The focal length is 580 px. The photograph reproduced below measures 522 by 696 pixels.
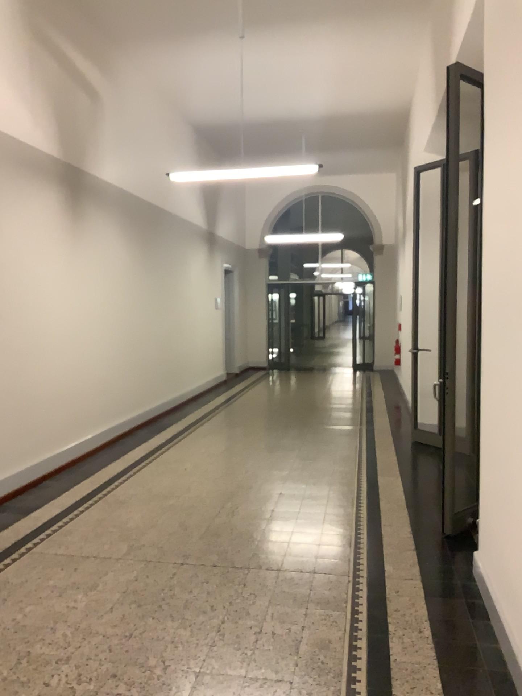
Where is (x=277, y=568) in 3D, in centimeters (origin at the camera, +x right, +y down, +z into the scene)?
(10, 134, 341)

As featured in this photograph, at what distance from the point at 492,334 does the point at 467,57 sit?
6.59ft

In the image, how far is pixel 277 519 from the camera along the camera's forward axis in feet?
13.8

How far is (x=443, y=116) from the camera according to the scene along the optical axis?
3.87 metres

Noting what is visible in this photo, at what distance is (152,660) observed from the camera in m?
2.55

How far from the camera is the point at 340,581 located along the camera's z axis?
3.24m

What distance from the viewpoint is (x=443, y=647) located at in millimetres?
2619

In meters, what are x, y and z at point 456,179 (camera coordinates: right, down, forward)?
(1.27, -1.04, 3.75)

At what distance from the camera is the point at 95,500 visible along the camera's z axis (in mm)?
4582

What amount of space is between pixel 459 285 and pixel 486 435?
110 centimetres

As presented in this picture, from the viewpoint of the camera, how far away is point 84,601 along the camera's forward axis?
9.98 feet

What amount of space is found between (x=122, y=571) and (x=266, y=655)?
1154mm

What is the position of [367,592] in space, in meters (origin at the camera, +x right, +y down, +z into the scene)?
(0.57, 1.35, 3.10)

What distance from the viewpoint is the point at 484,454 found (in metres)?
3.07

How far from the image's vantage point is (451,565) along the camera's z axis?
342cm

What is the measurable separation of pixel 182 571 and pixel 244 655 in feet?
2.90
